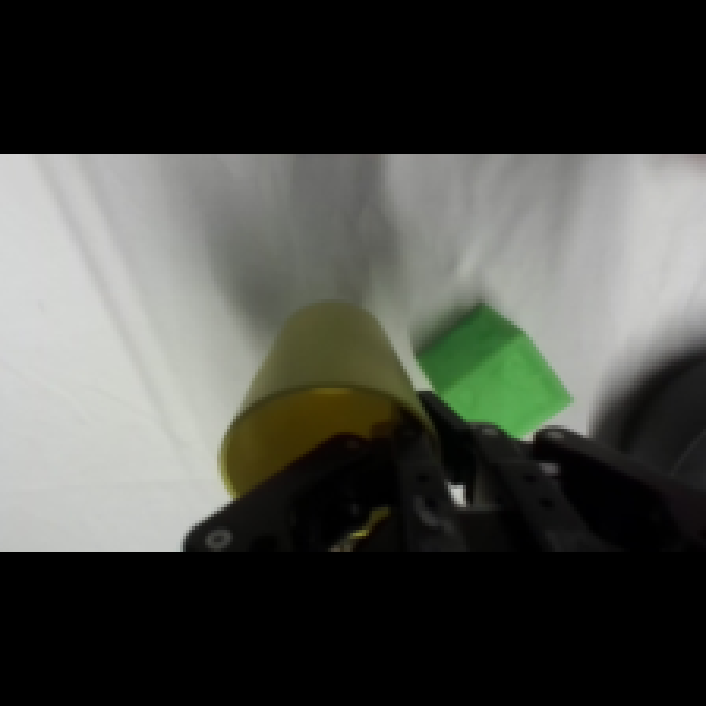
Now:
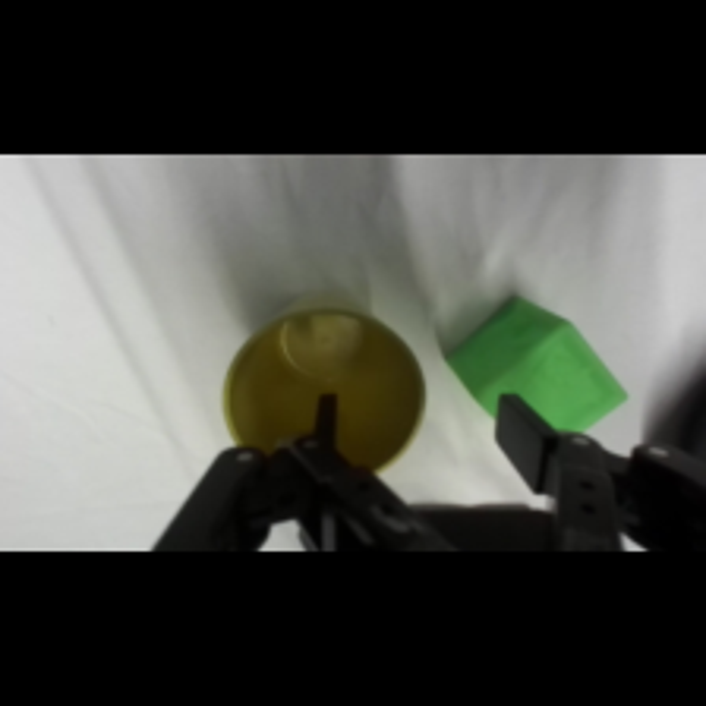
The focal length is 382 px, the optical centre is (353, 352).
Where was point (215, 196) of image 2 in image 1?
[208, 198]
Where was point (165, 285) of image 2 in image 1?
[156, 278]
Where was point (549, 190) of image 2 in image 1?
[517, 210]
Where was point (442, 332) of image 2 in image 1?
[415, 334]
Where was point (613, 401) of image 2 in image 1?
[559, 404]
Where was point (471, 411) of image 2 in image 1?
hidden
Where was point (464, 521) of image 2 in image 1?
on the gripper
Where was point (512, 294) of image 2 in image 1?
[479, 302]
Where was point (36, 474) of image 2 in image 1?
[21, 452]
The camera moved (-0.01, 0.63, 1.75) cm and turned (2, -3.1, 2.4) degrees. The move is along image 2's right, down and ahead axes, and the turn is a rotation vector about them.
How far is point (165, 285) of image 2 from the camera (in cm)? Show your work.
Match in image 1: (156, 278)
Lens distortion: small
Corrected for the turn = (156, 278) rotated by (-2, 3.1, -2.4) degrees = (180, 301)
Disparity in y = 301 − 285 = 16 px
Pixels from centre = 301 − 352 = -51 px
Depth = (focal length × move down − pixels from centre × move ahead) ÷ disparity = (382 × 0.63 − (-51) × 1.75) ÷ 16 = (240.66 − (-89.25)) ÷ 16 = 329.91 ÷ 16 = 20.6 cm
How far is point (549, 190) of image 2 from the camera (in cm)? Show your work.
Match in image 1: (517, 210)
Lens distortion: small
Corrected for the turn = (517, 210) rotated by (-2, 3.1, -2.4) degrees = (534, 214)
Disparity in y = 214 − 190 = 24 px
Pixels from centre = 214 − 352 = -138 px
Depth = (focal length × move down − pixels from centre × move ahead) ÷ disparity = (382 × 0.63 − (-138) × 1.75) ÷ 24 = (240.66 − (-241.5)) ÷ 24 = 482.16 ÷ 24 = 20.1 cm
